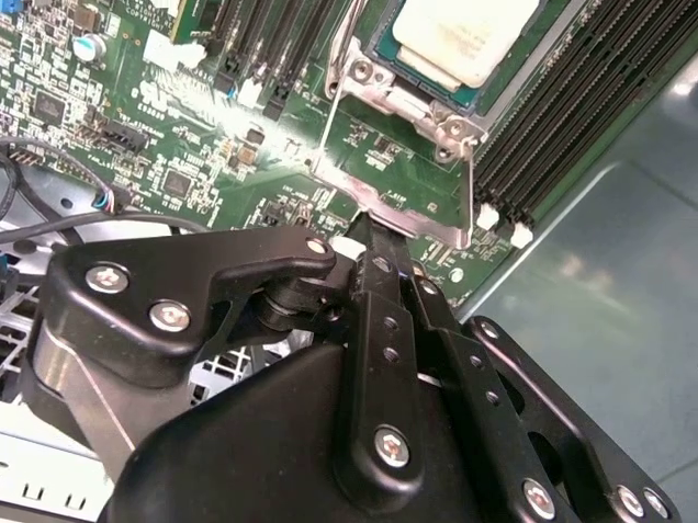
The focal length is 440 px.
Q: distance between pixel x=394, y=156 and pixel x=688, y=239 (cm)? Leave out the unit. Answer: 11.4
Q: distance between pixel x=542, y=450 and pixel x=319, y=326 (cm)? Leave out the unit. Answer: 5.9
Is pixel x=452, y=283 located more distant from the camera compared to pixel x=651, y=114? (yes/no) Answer: Yes.
What's the distance from my viewpoint to pixel x=134, y=245 (cm)? Leave out the unit. Answer: 7.9
Given 30 cm, is pixel x=394, y=156 nearer the camera than that? (yes/no) Answer: Yes.
Which of these is closer to the viewer: pixel x=688, y=239 or pixel x=542, y=450? Answer: pixel x=542, y=450
Where along the depth axis is pixel x=319, y=326, counting from the camera (cm)? Leave out the unit. Answer: 11.1
